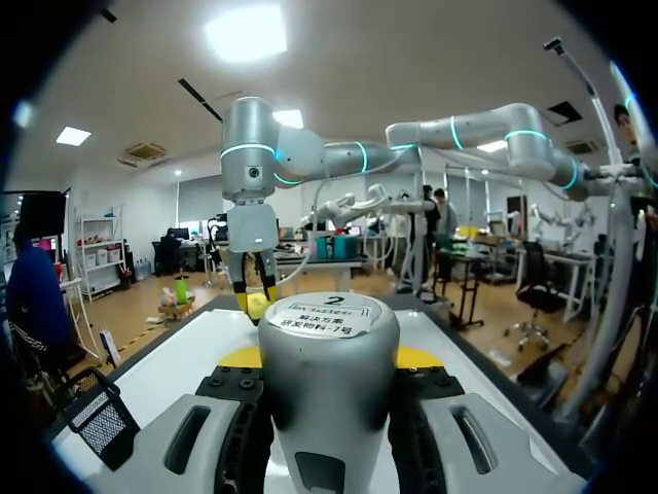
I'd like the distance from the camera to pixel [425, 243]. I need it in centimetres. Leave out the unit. 211.9
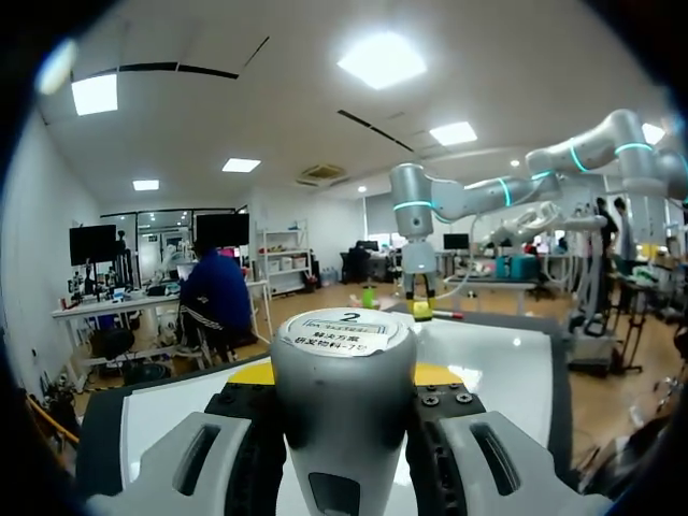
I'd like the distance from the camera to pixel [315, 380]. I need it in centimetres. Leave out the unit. 6.1
